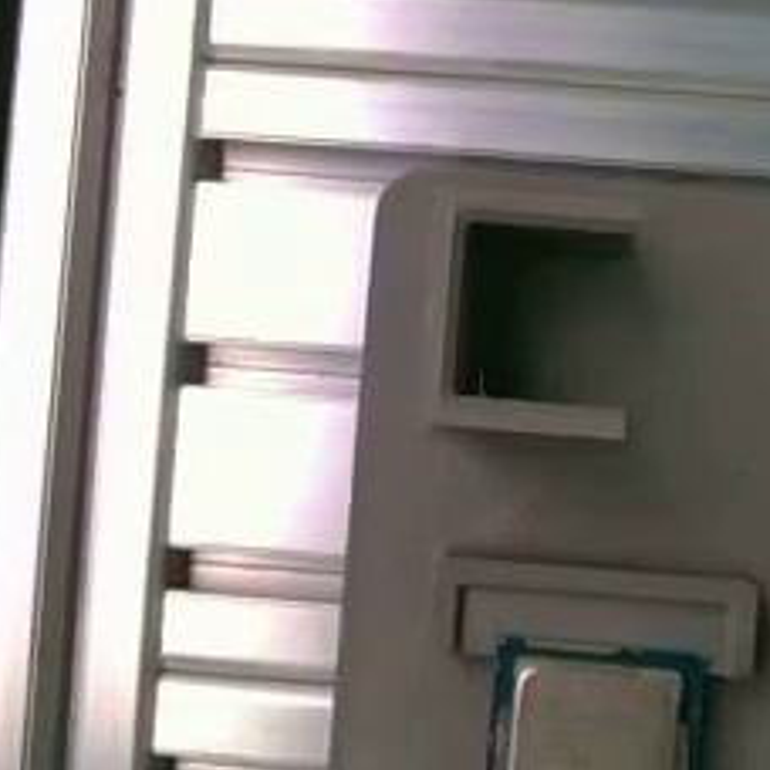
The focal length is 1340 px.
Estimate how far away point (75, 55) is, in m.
0.26
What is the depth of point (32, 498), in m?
0.26
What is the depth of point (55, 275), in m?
0.26
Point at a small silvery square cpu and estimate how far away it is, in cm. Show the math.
Position in the image: (592, 721)
Endpoints: (492, 740), (700, 757)
Span in the image = √((700 − 492)² + (757 − 740)²) = 209 px
Real span ≈ 3.7 cm
Depth = focal length × real span ÷ span in the image = 1340 × 3.7 ÷ 209 = 23.7 cm
